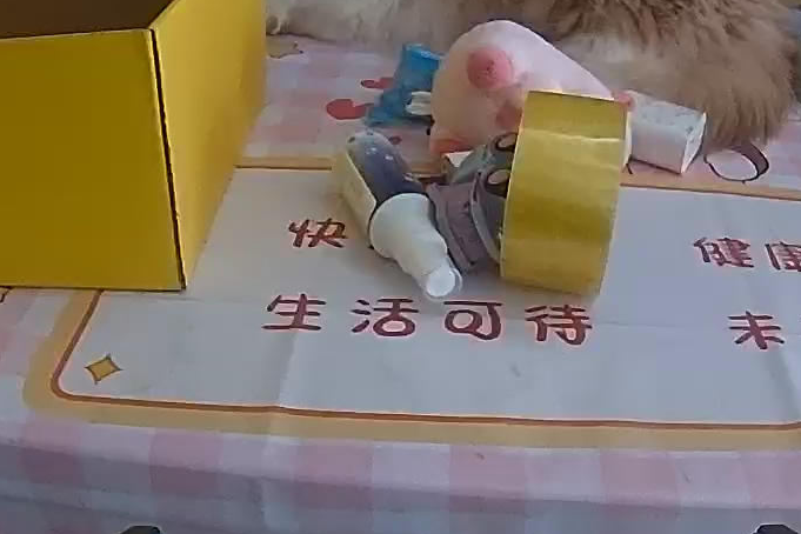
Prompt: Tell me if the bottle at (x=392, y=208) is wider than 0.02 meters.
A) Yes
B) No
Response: A)

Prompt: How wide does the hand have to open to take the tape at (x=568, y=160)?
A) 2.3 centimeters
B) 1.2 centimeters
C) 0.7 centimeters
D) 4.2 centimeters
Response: D)

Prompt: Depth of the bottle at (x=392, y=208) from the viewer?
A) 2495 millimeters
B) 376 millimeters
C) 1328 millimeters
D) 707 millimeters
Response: B)

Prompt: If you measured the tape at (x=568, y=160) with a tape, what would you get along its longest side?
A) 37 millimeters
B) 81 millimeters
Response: B)

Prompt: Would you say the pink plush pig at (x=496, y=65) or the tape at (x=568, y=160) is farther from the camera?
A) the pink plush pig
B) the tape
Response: A)

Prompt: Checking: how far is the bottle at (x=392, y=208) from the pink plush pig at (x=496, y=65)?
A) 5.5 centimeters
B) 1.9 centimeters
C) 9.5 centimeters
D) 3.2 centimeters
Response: C)

